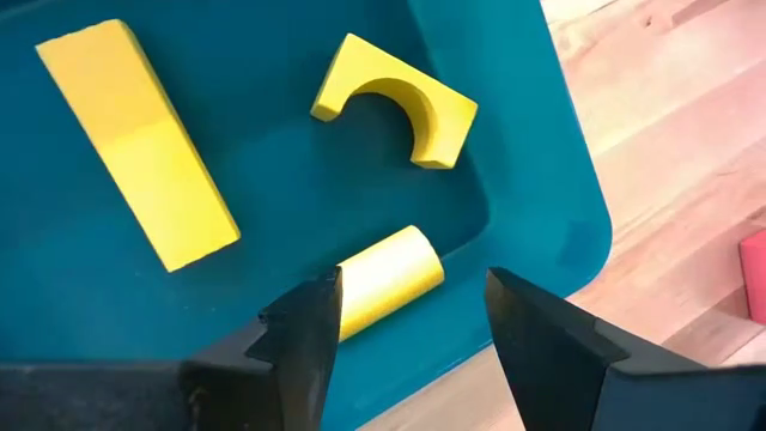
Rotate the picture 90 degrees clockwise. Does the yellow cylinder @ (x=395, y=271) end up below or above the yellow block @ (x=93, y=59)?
below

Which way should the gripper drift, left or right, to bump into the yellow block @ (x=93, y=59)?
left

